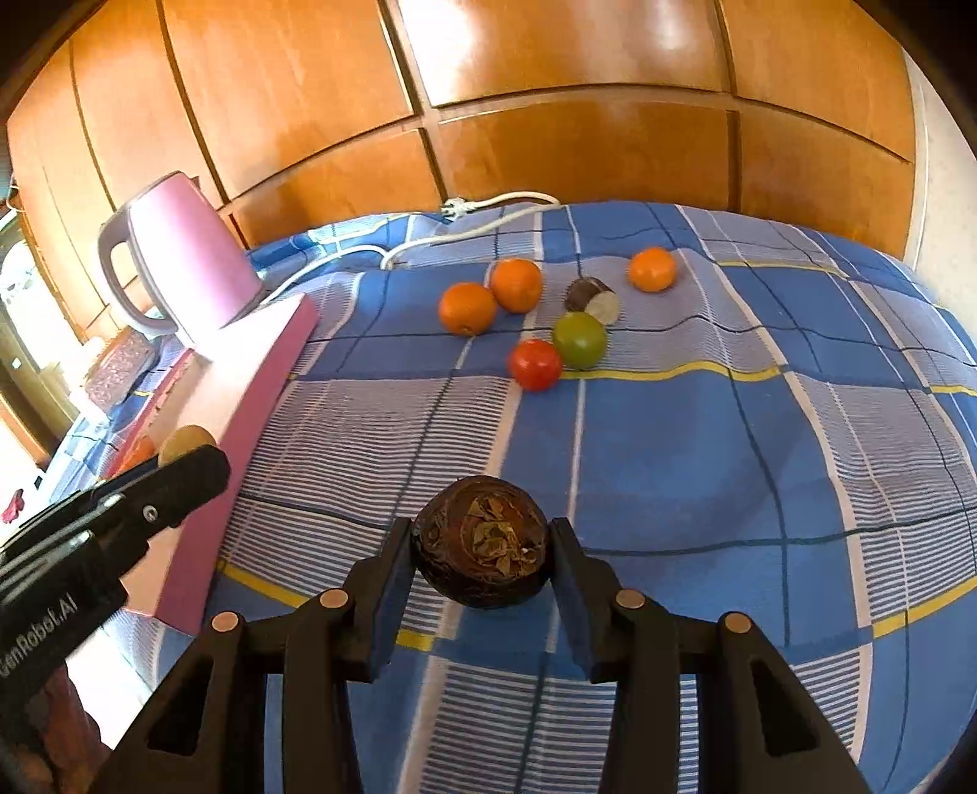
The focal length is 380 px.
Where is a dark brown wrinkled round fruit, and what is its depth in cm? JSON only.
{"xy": [480, 541], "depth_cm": 10.2}
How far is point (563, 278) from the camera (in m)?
0.286
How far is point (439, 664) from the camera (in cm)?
11.5
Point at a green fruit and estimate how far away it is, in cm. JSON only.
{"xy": [578, 331], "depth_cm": 19.7}
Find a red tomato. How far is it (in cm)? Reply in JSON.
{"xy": [534, 362], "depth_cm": 19.5}
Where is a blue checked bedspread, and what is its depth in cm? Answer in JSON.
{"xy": [768, 447], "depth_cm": 14.2}
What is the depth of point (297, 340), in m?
0.288
